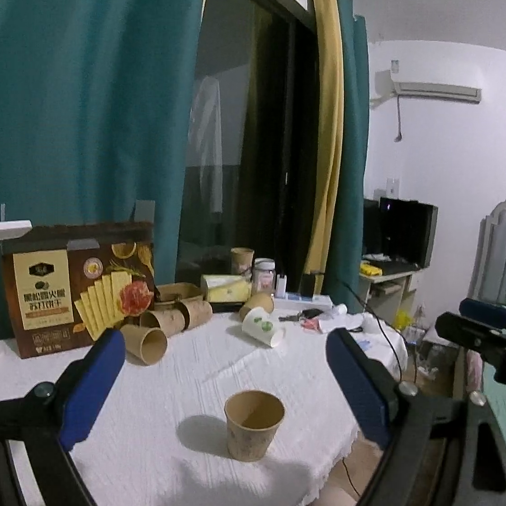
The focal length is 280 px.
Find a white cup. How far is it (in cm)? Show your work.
Location: (258, 324)
Edges: (254, 338), (272, 317)
Size in the image = √((272 − 254)² + (338 − 317)²) = 28 px
Real size ≈ 6.2 cm
Depth = focal length × real size ÷ size in the image = 280 × 6.2 ÷ 28 = 62.0 cm
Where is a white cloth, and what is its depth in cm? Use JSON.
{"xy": [153, 463], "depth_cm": 27.3}
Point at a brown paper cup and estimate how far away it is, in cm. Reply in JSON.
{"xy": [145, 342], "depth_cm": 53.0}
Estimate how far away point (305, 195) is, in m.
1.289
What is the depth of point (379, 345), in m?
0.589
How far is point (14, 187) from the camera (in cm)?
44.8
